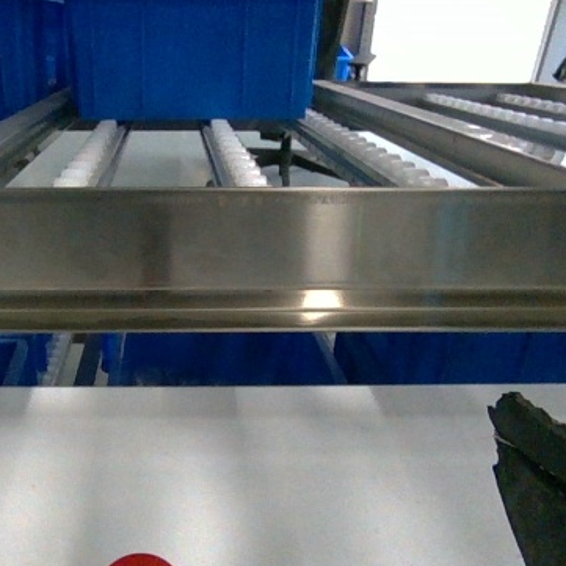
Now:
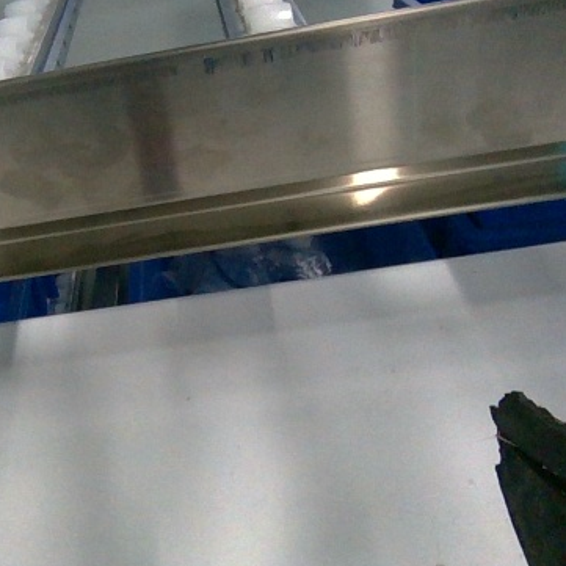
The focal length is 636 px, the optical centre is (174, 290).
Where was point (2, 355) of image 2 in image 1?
[16, 408]
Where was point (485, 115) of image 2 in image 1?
[392, 262]
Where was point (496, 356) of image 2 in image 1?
[401, 451]
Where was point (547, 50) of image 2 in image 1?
[428, 226]
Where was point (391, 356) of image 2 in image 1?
[323, 443]
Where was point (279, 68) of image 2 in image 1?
[265, 209]
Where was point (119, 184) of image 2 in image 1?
[149, 270]
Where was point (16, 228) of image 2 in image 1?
[67, 292]
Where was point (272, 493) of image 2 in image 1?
[224, 523]
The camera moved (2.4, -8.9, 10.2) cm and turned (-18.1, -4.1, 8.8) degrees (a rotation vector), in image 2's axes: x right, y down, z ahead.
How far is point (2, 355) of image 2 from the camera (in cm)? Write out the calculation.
In image 1: (16, 408)
Lens distortion: small
Without the rotation = (16, 408) rotated by (18.1, 4.1, -8.8) degrees = (69, 225)
Shift in y = 225 - 355 = -130 px
Pixels from centre = 225 - 290 = -65 px
Depth = (focal length × move down - pixels from centre × move ahead) / shift = (636 × (-8.9) - (-65) × 10.2) / (-130) = (-5660.4 - (-663)) / (-130) = -4997.4 / (-130) = 38.4 cm
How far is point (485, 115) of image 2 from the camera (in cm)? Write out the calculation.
In image 1: (392, 262)
Lens distortion: small
Without the rotation = (392, 262) rotated by (18.1, 4.1, -8.8) degrees = (440, 6)
Shift in y = 6 - 115 = -109 px
Pixels from centre = 6 - 290 = -284 px
Depth = (focal length × move down - pixels from centre × move ahead) / shift = (636 × (-8.9) - (-284) × 10.2) / (-109) = (-5660.4 - (-2896.8)) / (-109) = -2763.6 / (-109) = 25.4 cm
